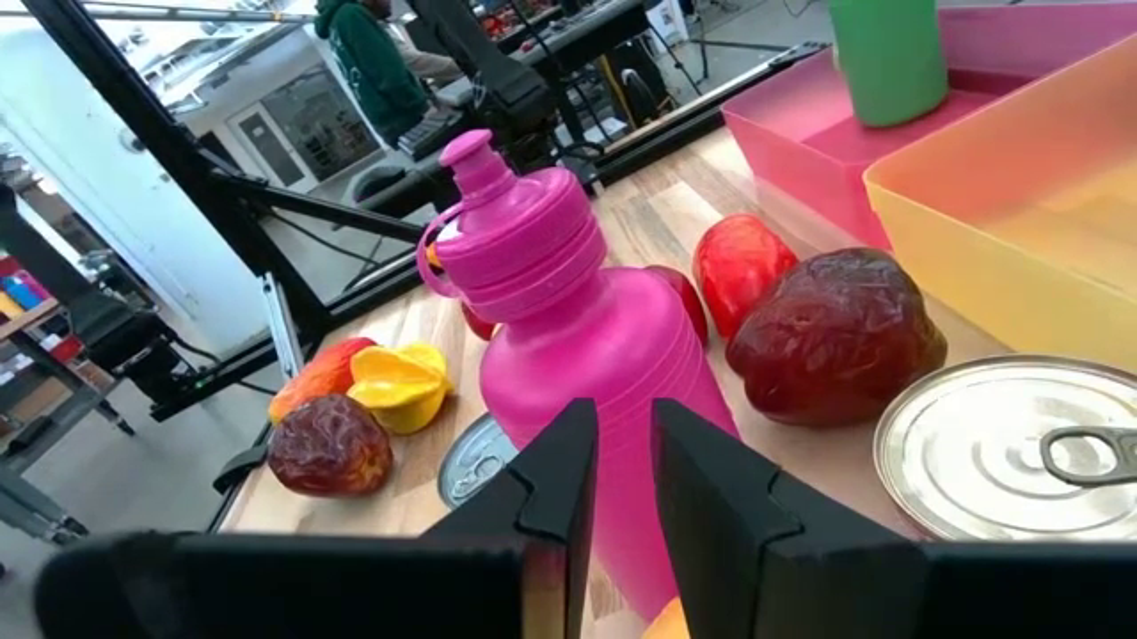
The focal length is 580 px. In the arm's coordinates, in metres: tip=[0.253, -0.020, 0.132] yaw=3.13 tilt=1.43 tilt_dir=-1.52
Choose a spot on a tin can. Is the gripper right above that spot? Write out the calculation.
Tin can: at (969, 425)
Spot straight below the gripper: below the image
Offset right in the image ≈ 0.090 m
Offset up in the image ≈ 0.072 m
Image right, in the arm's axes = (cos(yaw), sin(yaw)) = (cos(3.13), sin(3.13)) = (-1.000, 0.012)
Image up, in the arm's axes = (-sin(yaw), cos(yaw)) = (-0.012, -1.000)
Move = offset right × image right + offset up × image up = 0.090 × (-1.000, 0.012) + 0.072 × (-0.012, -1.000) = (-0.091, -0.071) m
Goal = tip + move = (0.253, -0.020) + (-0.091, -0.071) = (0.162, -0.091) m
Distance to move = √((-0.091)² + (-0.071)²) = 0.115 m
Lined up (within 0.02 m)? 0.115 ≥ 0.02, so no
